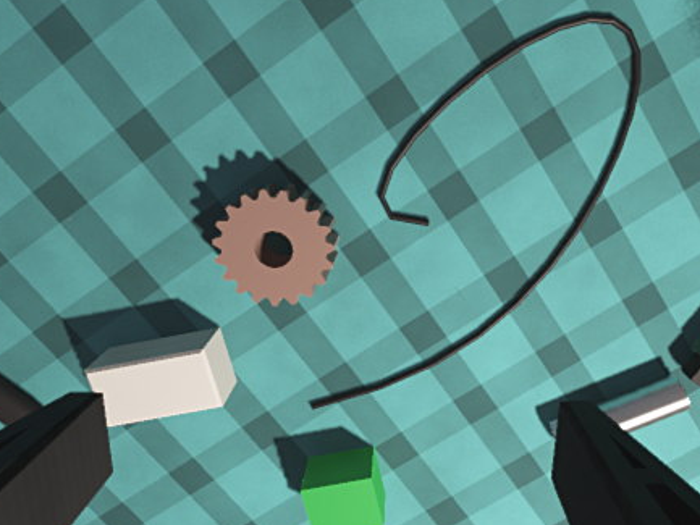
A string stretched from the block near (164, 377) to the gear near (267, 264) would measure 68 millimeters.
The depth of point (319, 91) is 236 millimeters.
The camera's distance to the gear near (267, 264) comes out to 243 millimeters.
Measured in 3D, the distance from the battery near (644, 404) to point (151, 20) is 275 millimeters.
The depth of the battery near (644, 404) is 248 millimeters.
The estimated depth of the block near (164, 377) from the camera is 254 millimeters.
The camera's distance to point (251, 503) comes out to 301 millimeters.
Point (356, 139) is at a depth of 240 millimeters.
